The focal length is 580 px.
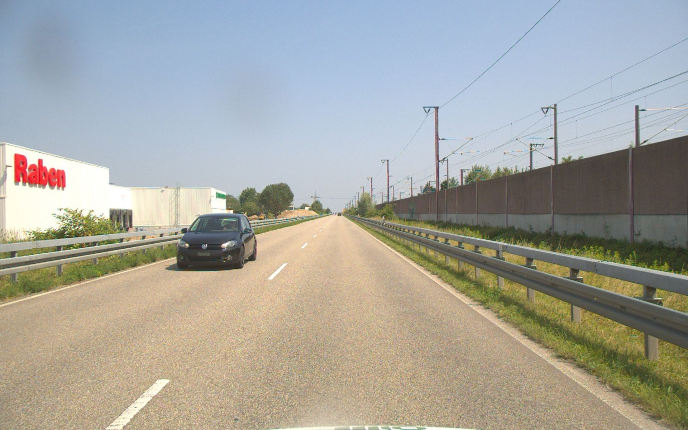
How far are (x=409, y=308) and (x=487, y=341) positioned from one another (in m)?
2.61

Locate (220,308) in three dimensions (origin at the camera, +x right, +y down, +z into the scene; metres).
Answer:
(-2.07, 1.48, 9.29)

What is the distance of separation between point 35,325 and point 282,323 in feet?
11.0

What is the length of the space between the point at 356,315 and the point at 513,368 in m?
3.24

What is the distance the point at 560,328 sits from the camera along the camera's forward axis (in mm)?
7392

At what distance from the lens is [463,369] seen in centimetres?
578

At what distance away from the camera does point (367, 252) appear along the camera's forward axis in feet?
74.3

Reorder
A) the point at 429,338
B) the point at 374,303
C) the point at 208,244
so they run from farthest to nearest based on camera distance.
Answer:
the point at 208,244 → the point at 374,303 → the point at 429,338

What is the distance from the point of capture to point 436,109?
59969mm

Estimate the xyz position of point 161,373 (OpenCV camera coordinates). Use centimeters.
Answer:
(-183, 150, 561)

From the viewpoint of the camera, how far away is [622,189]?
2088 centimetres

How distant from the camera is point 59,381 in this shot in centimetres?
523

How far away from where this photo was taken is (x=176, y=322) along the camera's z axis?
26.3ft

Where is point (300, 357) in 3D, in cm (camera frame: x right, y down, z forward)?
(-54, 152, 632)

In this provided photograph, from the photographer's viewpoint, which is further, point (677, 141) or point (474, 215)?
point (474, 215)

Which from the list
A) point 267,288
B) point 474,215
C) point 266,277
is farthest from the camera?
point 474,215

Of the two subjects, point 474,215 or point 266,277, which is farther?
point 474,215

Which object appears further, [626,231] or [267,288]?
[626,231]

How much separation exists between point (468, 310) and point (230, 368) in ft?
15.7

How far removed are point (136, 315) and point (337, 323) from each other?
3.04 m

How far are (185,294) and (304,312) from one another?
122 inches

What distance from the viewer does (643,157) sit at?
19405 mm

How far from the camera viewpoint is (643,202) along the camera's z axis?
19463mm
